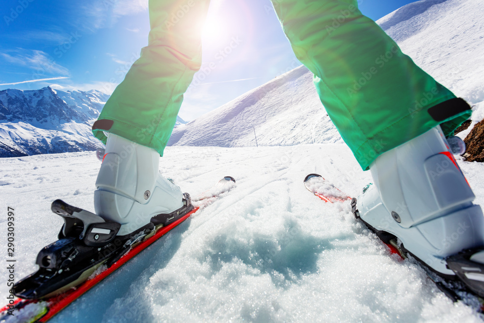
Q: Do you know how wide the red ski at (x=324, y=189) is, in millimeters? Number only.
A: 81
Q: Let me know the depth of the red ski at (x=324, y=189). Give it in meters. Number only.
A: 1.026
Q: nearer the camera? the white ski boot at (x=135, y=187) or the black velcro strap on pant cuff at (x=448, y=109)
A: black velcro strap on pant cuff
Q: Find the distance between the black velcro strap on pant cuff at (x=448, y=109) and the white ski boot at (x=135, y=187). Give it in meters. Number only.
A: 0.720
